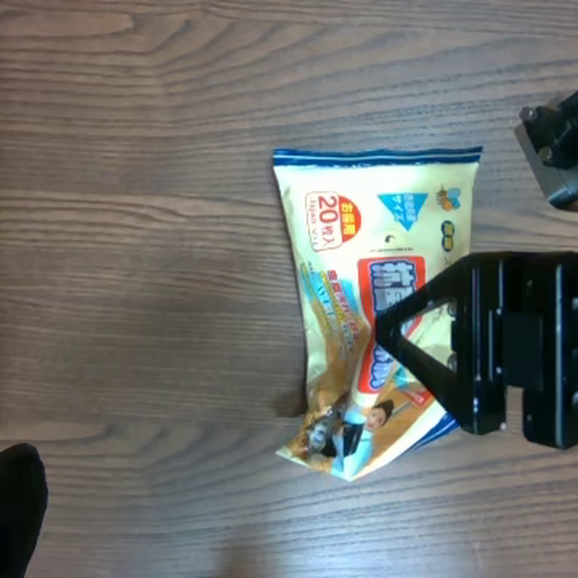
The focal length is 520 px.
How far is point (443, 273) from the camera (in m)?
0.206
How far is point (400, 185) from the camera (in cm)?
33.6
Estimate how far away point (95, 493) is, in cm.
36.8
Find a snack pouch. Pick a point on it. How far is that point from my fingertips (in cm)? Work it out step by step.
Where the fingertips would meet: pixel (302, 474), depth ~ 9.5 cm
Snack pouch: pixel (376, 203), depth ~ 33.1 cm
Forward = object depth - fingertip depth = 33.1 - 9.5 = 23.6 cm
Right of the fingertips ~ 4.4 cm
Down from the fingertips ~ -8.9 cm
Total distance = sqrt(forward**2 + right**2 + down**2) = sqrt(23.6**2 + 4.4**2 + (-8.9)**2) = 25.6 cm
